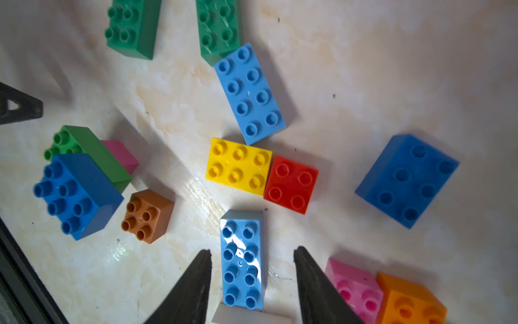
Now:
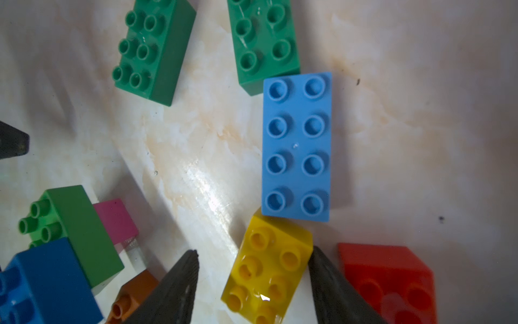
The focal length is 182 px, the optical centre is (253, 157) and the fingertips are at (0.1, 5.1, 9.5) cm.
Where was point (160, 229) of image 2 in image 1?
[155, 155]
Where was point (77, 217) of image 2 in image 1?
[91, 144]
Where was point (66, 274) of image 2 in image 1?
[94, 173]
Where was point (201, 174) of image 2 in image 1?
[182, 105]
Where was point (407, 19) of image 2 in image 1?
out of view
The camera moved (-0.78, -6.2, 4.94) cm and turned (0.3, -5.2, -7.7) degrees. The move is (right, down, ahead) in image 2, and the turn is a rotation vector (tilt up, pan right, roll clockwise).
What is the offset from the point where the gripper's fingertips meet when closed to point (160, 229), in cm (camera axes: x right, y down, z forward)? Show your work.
Match in image 1: (155, 155)
Lens distortion: small
Corrected for the turn = (155, 155) rotated by (-0.3, 5.2, 7.7) degrees = (176, 145)
Disparity in y = 145 - 229 = -84 px
Pixels from centre = 145 - 157 = -12 px
Depth = (focal length × move down - pixels from centre × move ahead) / disparity = (182 × (-6.2) - (-12) × 4.94) / (-84) = (-1128.4 - (-59.28)) / (-84) = -1069.12 / (-84) = 12.7 cm
Right of the camera ≈ -6.5 cm
Down from the camera ≈ 4.7 cm
Offset = (right, down, depth) - fingertips = (-6.5, 4.7, 12.7) - (0.1, 5.1, 9.5) = (-6.6, -0.4, 3.2) cm
Is that point where the fingertips would close? no
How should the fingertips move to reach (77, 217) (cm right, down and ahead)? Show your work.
Match in image 1: (91, 144)
Lens distortion: small
Corrected for the turn = (91, 144) rotated by (-0.3, 5.2, 7.7) degrees = (121, 127)
Disparity in y = 127 - 217 = -90 px
Pixels from centre = 127 - 157 = -30 px
Depth = (focal length × move down - pixels from centre × move ahead) / disparity = (182 × (-6.2) - (-30) × 4.94) / (-90) = (-1128.4 - (-148.2)) / (-90) = -980.2 / (-90) = 10.9 cm
Right of the camera ≈ -10.6 cm
Down from the camera ≈ 3.4 cm
Offset = (right, down, depth) - fingertips = (-10.6, 3.4, 10.9) - (0.1, 5.1, 9.5) = (-10.7, -1.7, 1.4) cm
Is that point where the fingertips would close? no
